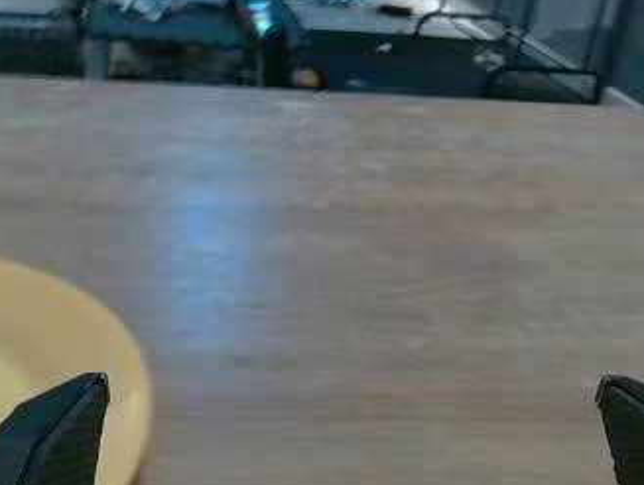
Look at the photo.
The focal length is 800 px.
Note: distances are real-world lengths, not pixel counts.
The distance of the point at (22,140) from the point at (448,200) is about 25.5 centimeters.
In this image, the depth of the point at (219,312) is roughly 32.2 centimeters.
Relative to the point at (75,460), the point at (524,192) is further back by 40.0 centimeters.
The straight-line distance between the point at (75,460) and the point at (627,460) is 6.9 centimeters.
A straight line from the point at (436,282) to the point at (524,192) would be 14.8 centimeters long.
